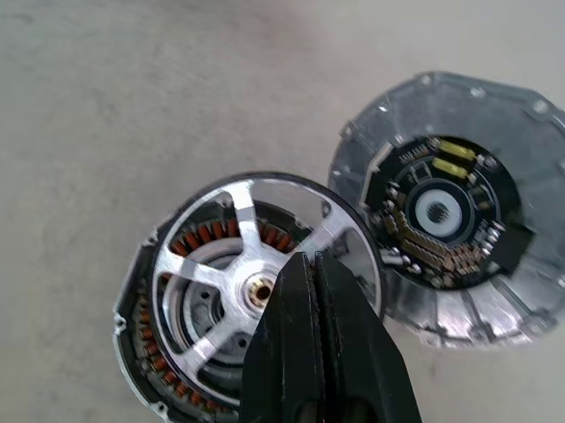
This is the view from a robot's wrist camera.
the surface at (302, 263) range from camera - 0.087 metres
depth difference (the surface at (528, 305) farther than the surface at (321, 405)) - 0.056 metres
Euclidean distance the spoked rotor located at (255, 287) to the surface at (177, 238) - 0.028 metres
